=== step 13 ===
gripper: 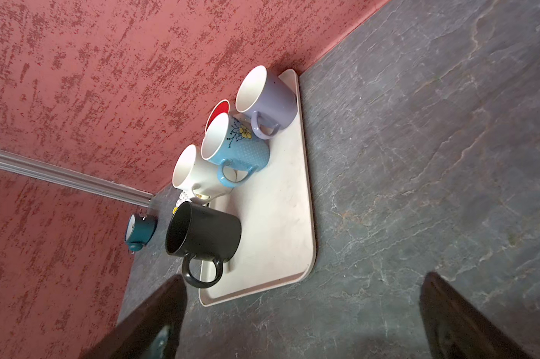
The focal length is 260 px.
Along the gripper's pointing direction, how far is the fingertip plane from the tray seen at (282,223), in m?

Around 0.238 metres

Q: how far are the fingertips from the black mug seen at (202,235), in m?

Around 0.356 metres

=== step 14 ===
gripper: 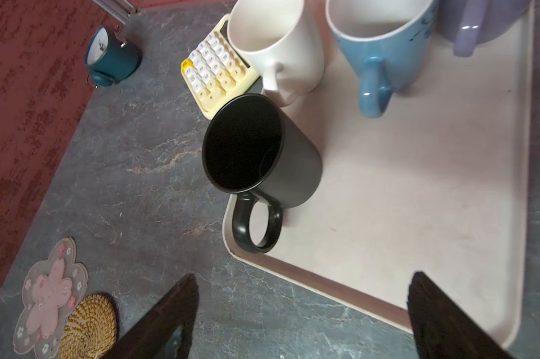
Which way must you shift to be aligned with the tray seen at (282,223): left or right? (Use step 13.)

Left

